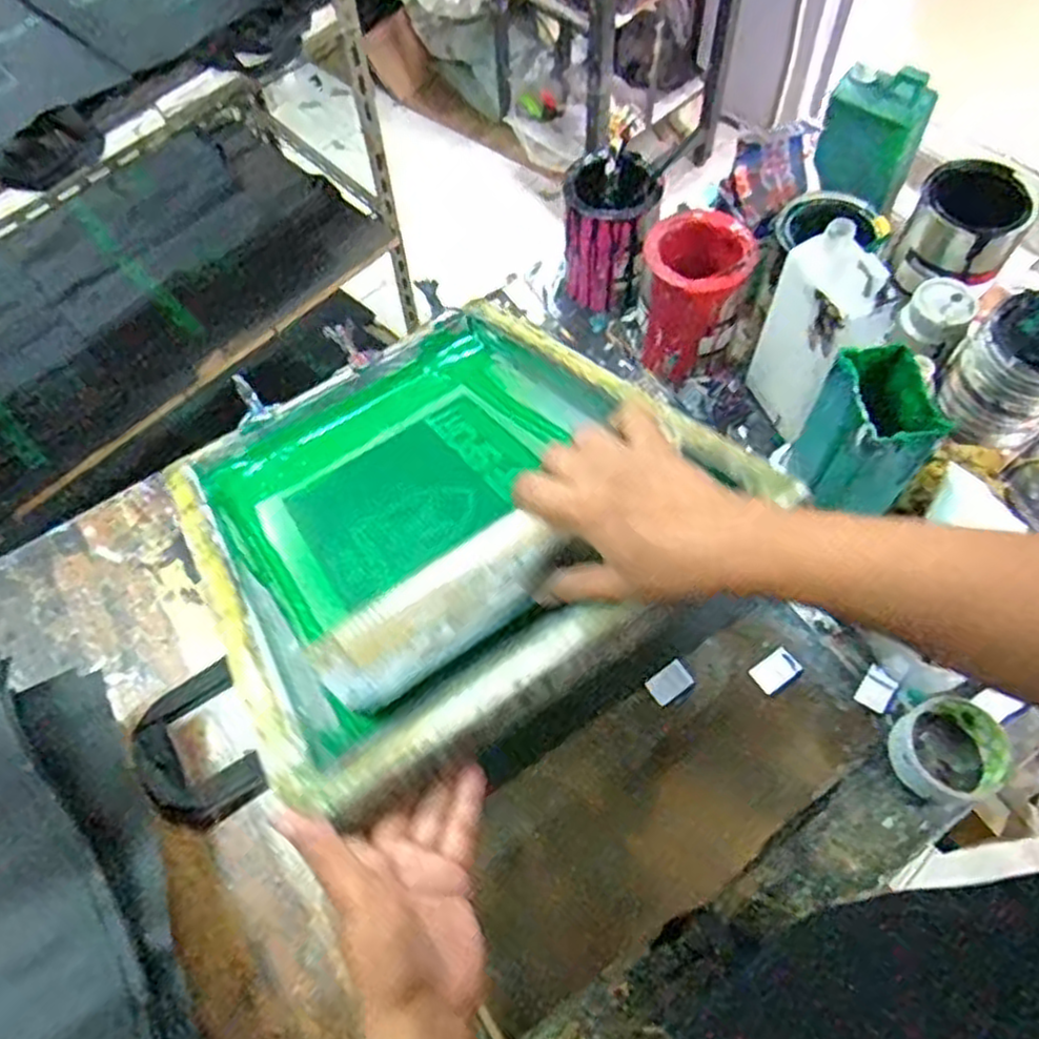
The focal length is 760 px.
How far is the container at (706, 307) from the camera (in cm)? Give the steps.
Edge pixels: (717, 210), (655, 376)
Real size ≈ 18.9 cm
Size in the image = √((717 - 655)² + (376 - 210)²) = 177 px
Distance from the camera = focal length × real size / size in the image = 760 × 18.9 / 177 = 81.2 cm
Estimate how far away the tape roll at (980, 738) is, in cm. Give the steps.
Edge pixels: (887, 750), (1011, 750)
Real size ≈ 10.7 cm
Size in the image = 1011 - 887 = 124 px
Distance from the camera = focal length × real size / size in the image = 760 × 10.7 / 124 = 65.6 cm
